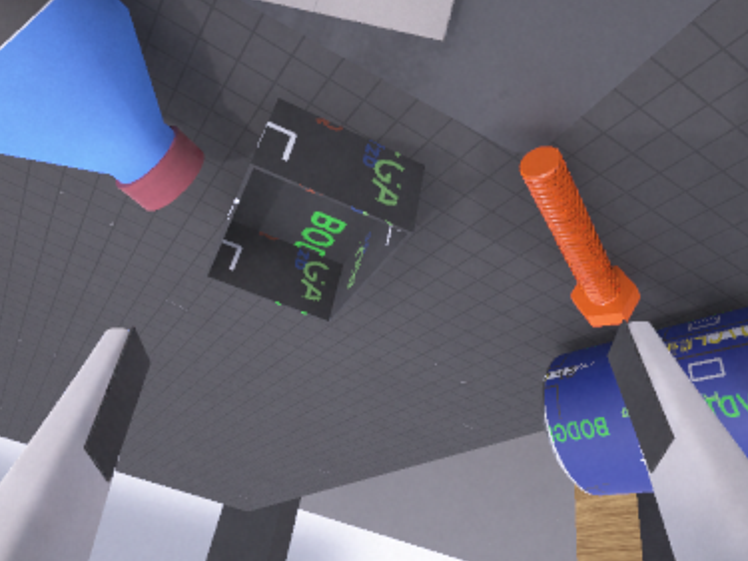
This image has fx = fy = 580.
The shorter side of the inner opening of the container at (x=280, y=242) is 60 millimeters.
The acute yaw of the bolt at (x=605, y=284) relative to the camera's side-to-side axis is 59 deg.
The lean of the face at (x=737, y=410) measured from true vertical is 33 deg.
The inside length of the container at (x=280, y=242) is 85 millimeters.
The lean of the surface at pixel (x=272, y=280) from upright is 0 deg.
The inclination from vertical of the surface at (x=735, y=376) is 13 deg.
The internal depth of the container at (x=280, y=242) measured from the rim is 34 millimeters.
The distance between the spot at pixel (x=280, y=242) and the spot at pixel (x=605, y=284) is 154 millimeters.
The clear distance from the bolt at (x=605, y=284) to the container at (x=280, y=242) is 39 millimeters.
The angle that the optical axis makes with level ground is 32 deg.
